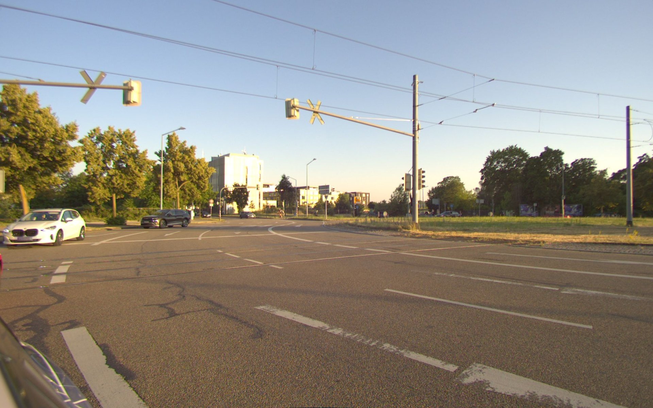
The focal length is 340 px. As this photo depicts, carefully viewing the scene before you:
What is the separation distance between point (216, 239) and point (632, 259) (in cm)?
1550

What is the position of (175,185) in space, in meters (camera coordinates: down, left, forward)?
(-2.09, 18.27, 42.50)

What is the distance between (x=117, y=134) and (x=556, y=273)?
35899 mm

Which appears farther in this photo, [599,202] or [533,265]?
[599,202]

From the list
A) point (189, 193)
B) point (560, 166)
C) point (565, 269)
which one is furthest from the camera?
point (560, 166)

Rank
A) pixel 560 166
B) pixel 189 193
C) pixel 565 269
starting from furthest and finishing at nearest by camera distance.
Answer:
1. pixel 560 166
2. pixel 189 193
3. pixel 565 269

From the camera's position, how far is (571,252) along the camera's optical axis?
34.2 feet

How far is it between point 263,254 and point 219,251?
6.34ft

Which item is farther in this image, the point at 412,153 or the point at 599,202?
the point at 599,202

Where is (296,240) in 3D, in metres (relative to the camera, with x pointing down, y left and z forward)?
(1.70, 1.15, 15.60)

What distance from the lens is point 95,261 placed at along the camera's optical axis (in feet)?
32.8

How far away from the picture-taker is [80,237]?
55.4 feet

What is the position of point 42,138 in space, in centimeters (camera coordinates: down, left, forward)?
(-382, 1703, 2071)

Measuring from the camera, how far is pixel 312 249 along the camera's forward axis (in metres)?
12.2

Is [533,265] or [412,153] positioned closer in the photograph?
[533,265]

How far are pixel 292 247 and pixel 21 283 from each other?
777 centimetres

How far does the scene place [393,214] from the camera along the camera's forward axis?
3104 inches

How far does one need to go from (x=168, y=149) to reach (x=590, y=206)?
280 ft

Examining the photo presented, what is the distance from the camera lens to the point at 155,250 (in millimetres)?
12731

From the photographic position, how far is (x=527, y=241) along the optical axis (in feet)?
44.0

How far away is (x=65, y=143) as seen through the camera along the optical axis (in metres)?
21.4

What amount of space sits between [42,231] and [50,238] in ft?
1.43

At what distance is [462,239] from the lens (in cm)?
1502
